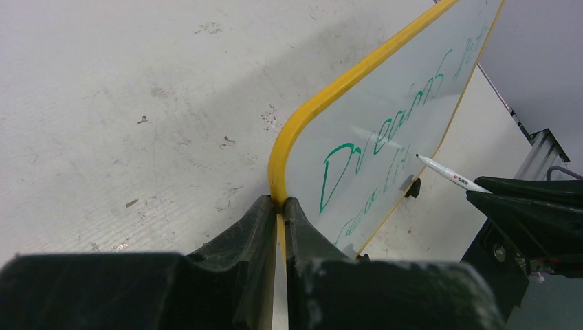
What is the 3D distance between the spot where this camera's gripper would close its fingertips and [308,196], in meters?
0.021

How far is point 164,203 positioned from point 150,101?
4.64 inches

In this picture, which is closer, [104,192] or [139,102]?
[104,192]

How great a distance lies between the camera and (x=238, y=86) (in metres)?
0.386

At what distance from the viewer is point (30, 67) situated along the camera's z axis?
293 mm

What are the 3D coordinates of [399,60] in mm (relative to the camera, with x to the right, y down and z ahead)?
(63, -62, 171)

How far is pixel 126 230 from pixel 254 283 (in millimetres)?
270

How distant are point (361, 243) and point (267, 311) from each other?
0.271 m

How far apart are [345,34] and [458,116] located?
275 mm

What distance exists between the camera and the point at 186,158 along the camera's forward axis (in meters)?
0.334

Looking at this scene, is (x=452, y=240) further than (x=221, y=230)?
Yes

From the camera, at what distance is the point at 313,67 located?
44.8 centimetres

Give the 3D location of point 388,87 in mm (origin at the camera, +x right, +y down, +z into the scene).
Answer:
(59, -49, 178)

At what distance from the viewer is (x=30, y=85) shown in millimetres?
289

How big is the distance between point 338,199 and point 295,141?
3.61 inches

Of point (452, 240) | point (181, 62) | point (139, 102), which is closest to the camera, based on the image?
point (139, 102)

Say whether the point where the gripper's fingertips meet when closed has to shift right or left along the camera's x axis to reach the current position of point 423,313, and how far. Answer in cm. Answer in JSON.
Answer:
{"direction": "right", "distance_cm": 1.9}

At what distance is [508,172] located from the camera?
591 mm

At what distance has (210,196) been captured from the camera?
0.334m

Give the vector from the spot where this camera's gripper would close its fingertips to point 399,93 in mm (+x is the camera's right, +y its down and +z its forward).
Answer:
(79, -67, 49)

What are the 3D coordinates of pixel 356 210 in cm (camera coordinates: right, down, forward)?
(5.7, 3.5, 25.6)

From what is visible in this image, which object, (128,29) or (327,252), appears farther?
(128,29)

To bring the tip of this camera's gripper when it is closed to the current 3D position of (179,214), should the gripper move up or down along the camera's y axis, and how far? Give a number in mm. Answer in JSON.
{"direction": "down", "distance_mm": 32}

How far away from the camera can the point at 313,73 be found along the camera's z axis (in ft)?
1.460

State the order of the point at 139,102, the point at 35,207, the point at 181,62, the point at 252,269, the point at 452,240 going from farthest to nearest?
1. the point at 452,240
2. the point at 181,62
3. the point at 139,102
4. the point at 35,207
5. the point at 252,269

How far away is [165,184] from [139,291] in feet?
1.013

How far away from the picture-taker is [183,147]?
13.23 inches
